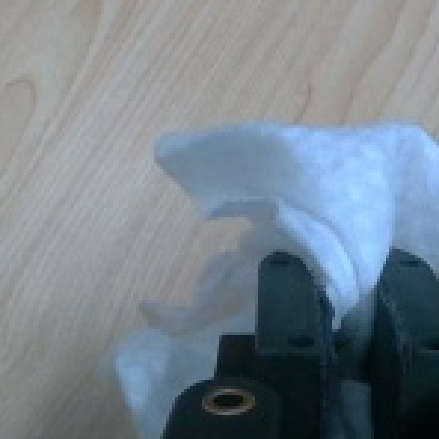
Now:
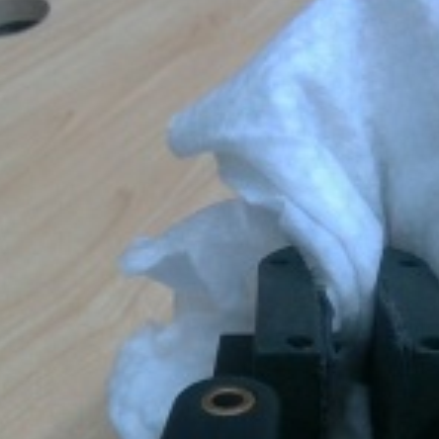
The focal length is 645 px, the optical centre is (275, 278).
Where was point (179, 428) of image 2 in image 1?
on the gripper
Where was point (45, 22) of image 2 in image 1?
out of view
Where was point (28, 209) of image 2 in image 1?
out of view
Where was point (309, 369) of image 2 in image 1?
on the gripper
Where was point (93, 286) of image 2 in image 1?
out of view
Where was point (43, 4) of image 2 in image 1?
out of view
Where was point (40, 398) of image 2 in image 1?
out of view
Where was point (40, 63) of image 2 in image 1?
out of view
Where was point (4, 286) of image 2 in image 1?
out of view
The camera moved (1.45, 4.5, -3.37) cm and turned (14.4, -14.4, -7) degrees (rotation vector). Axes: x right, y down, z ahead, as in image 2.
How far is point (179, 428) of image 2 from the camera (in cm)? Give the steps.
Same point in image 1: it moves with the camera, so can't triangulate
Estimated depth ≈ 6.7 cm
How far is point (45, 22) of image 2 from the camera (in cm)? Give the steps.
Same point in image 1: out of view, so can't triangulate
Estimated depth ≈ 35.8 cm
